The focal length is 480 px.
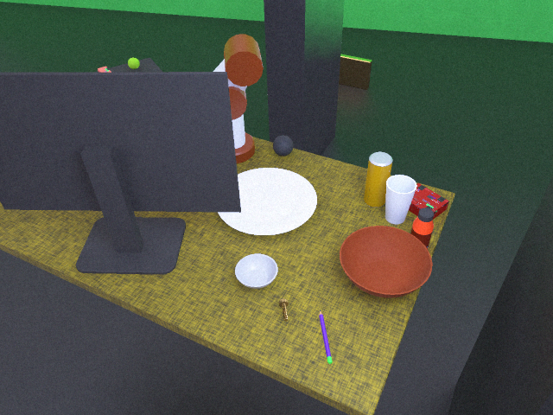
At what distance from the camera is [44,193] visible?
1.00 meters

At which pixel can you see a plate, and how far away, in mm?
[271,201], 1196 mm

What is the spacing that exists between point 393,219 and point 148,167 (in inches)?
22.14

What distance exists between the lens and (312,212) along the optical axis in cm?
114.9

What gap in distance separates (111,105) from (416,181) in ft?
6.52

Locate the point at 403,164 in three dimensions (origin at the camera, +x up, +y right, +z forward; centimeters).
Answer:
(23.5, 70.0, 265.5)

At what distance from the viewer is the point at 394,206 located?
1.09 meters

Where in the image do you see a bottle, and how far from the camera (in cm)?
[423,226], 100.5 cm

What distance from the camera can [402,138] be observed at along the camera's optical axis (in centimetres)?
283.6

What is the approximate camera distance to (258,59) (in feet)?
3.71

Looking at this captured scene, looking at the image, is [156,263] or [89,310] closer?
[156,263]

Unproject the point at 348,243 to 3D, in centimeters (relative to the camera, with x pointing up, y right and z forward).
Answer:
(-7.6, 15.3, 102.6)

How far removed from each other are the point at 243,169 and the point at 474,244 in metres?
1.38

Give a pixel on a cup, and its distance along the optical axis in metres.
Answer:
(398, 200), 1.073 metres

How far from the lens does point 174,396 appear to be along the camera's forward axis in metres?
1.71

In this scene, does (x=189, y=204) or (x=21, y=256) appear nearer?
(x=189, y=204)

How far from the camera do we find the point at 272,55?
2175mm

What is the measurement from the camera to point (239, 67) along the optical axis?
1.14 meters

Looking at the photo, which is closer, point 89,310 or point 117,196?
point 117,196

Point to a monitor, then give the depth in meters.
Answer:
(119,156), 0.928 meters

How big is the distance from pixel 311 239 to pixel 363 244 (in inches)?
4.78
